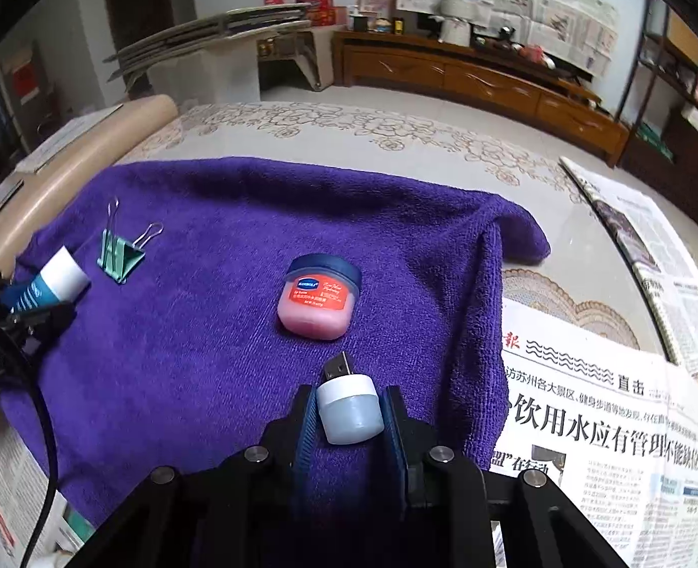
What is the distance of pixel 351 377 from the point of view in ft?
0.356

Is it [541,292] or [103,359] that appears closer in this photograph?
[103,359]

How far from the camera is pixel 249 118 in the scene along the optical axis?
0.334 meters

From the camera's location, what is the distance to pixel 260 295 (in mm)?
157

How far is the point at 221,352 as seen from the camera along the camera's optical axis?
0.137m

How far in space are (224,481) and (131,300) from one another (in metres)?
0.149

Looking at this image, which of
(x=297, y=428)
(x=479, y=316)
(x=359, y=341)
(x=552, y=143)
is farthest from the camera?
(x=552, y=143)

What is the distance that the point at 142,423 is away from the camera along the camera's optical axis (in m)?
0.113

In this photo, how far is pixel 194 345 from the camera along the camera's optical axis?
138mm

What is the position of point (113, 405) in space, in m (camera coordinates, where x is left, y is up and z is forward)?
(0.123, -0.058, 0.117)

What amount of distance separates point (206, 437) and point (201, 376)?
0.098 feet

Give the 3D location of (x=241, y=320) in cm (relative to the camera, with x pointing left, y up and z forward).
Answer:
(5.4, -1.8, 14.7)

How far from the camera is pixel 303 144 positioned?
27.7 cm

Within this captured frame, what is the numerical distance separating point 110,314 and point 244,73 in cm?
151.1

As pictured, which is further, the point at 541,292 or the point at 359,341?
the point at 541,292

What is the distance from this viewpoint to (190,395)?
0.123 meters

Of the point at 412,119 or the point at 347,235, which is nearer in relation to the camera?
the point at 347,235

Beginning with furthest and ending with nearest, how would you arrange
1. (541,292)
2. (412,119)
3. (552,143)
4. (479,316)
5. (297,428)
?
(552,143) > (412,119) > (541,292) > (479,316) > (297,428)

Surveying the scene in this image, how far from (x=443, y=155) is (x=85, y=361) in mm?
324

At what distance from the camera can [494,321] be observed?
11.1 centimetres

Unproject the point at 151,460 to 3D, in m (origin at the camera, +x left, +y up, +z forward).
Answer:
(0.091, -0.077, 0.102)

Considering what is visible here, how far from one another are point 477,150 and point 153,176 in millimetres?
300

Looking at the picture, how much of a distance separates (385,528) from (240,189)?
20.8 cm
